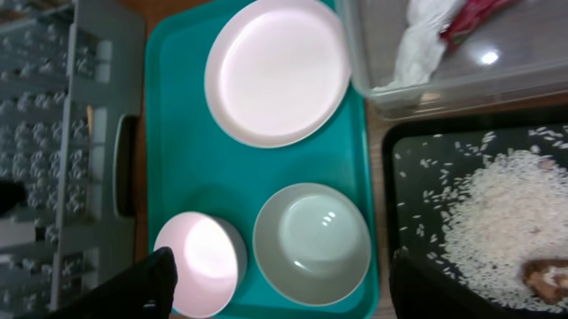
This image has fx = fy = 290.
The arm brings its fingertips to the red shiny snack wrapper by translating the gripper 162 mm to the right, 66 mm up and 220 mm forward.
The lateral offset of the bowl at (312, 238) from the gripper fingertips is 34 mm to the right.
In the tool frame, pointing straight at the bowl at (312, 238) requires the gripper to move down.
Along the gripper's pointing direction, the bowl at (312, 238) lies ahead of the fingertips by 186 mm.
